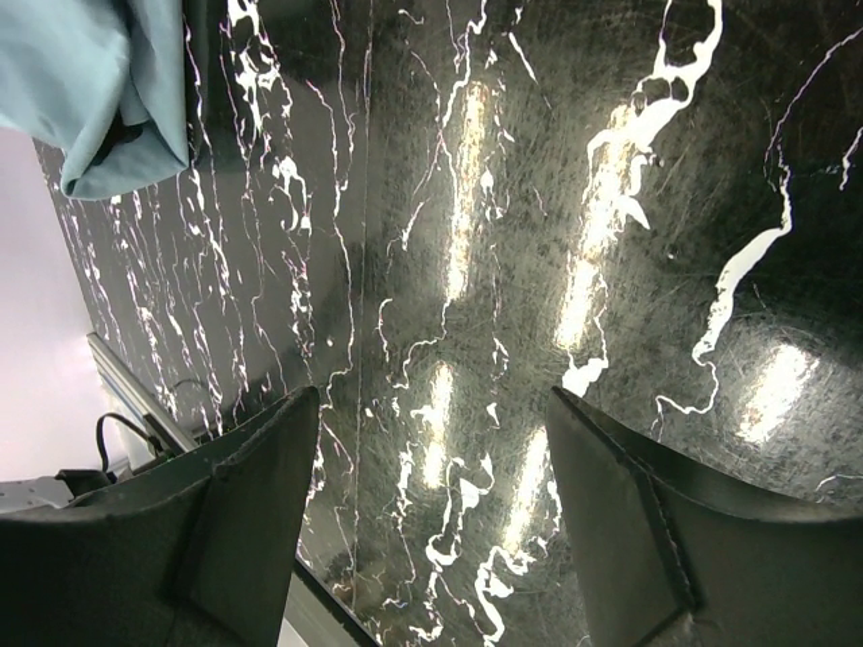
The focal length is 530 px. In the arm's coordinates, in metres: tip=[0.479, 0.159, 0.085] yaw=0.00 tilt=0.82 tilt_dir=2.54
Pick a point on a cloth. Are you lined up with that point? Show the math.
Cloth: pixel (91, 68)
Spot straight below the gripper: (564, 316)
Error right in the image: about -0.301 m
Error up in the image: about 0.091 m
Image right, in the arm's axes = (cos(yaw), sin(yaw)) = (cos(0.00), sin(0.00)) = (1.000, 0.000)
Image up, in the arm's axes = (-sin(yaw), cos(yaw)) = (0.000, 1.000)
Move = error right * image right + error up * image up = -0.301 * (1.000, 0.000) + 0.091 * (0.000, 1.000) = (-0.301, 0.091) m
New position = tip + move = (0.479, 0.159) + (-0.301, 0.091) = (0.178, 0.250) m
Distance to move = sqrt((-0.301)^2 + 0.091^2) = 0.314 m
Lined up (within 0.02 m)? 0.314 >= 0.02, so no
